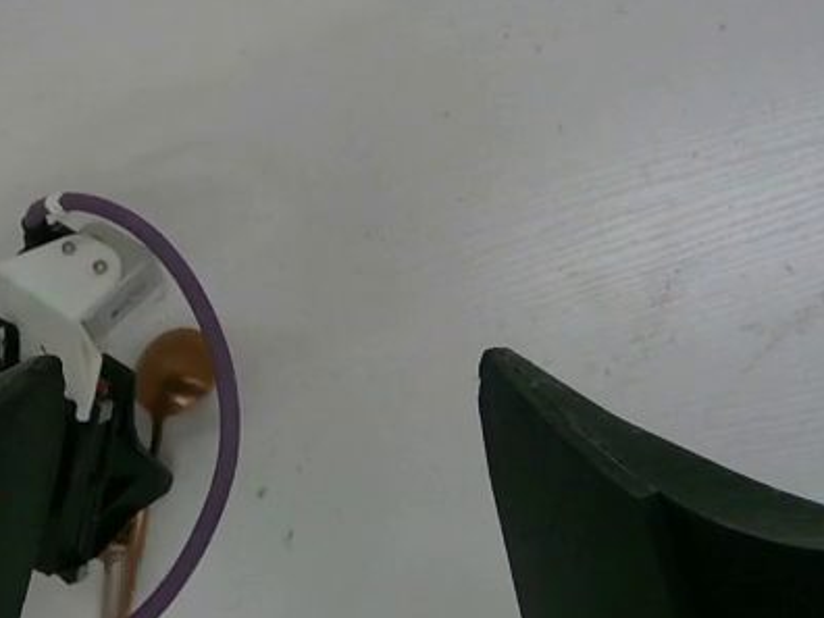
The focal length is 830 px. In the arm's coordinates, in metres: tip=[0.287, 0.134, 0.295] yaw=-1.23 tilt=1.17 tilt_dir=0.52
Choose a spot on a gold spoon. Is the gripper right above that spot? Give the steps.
Gold spoon: pixel (177, 373)
Going straight down, the gripper lands at: (511, 438)
Offset right in the image ≈ -0.174 m
Offset up in the image ≈ 0.040 m
Image right, in the arm's axes = (cos(yaw), sin(yaw)) = (cos(-1.23), sin(-1.23)) = (0.334, -0.942)
Image up, in the arm's axes = (-sin(yaw), cos(yaw)) = (0.942, 0.334)
Move = offset right · image right + offset up · image up = -0.174 · (0.334, -0.942) + 0.040 · (0.942, 0.334) = (-0.020, 0.177) m
New position = tip + move = (0.287, 0.134) + (-0.020, 0.177) = (0.267, 0.311) m
Distance to move = √((-0.020)² + 0.177²) = 0.178 m
Lined up (within 0.02 m)? 0.178 ≥ 0.02, so no
